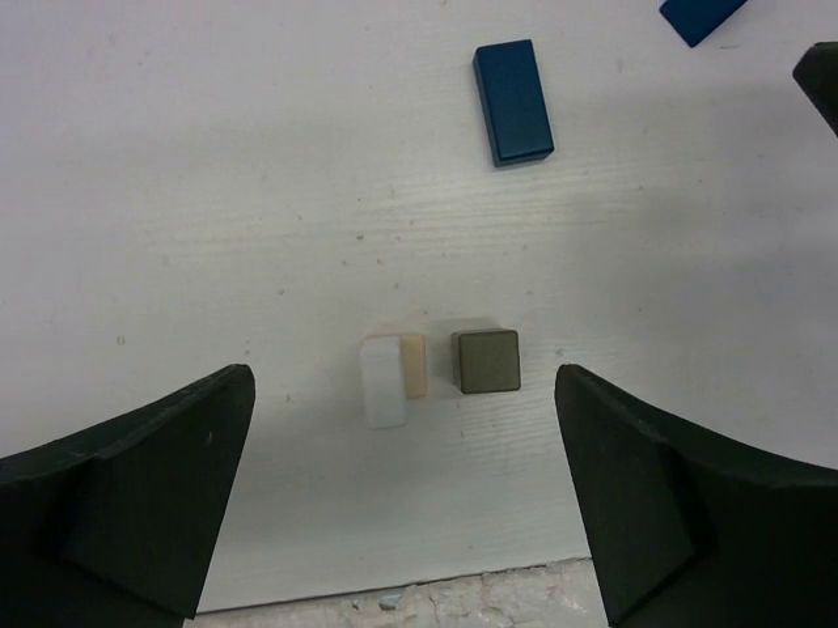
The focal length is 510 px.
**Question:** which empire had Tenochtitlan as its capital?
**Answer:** Tenochtitlan was the capital of the Aztec Empire.

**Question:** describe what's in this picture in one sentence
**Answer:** A gripper's dark fingers reach over a pale, scuffed surface with a few small blocks on it, including blue, white, tan and dark grey-brown ones.

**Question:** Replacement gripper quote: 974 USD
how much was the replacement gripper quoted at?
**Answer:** The replacement gripper was quoted at 974 USD.

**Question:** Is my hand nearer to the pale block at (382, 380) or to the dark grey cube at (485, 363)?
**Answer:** It's the pale block that's closer.

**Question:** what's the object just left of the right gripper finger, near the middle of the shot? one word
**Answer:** Cube

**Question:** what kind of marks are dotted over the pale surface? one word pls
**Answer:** Specks

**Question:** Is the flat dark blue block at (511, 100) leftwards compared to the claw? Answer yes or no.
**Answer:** no

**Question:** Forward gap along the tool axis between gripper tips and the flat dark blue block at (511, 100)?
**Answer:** Still 17.7 centimeters.

